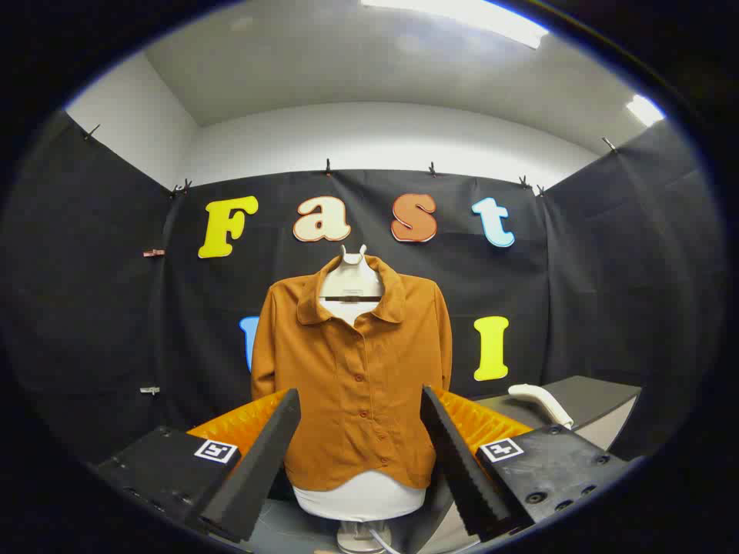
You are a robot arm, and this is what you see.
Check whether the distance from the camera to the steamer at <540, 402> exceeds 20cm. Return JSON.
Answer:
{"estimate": true}
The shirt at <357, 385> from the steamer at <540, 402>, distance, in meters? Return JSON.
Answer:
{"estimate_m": 0.417}
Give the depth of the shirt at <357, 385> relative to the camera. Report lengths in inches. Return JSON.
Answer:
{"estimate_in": 17.8}
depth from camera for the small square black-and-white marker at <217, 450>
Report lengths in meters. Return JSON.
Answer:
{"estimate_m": 0.056}
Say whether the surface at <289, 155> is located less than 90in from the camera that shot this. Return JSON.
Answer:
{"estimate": true}
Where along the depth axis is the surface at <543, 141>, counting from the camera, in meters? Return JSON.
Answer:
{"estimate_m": 1.382}
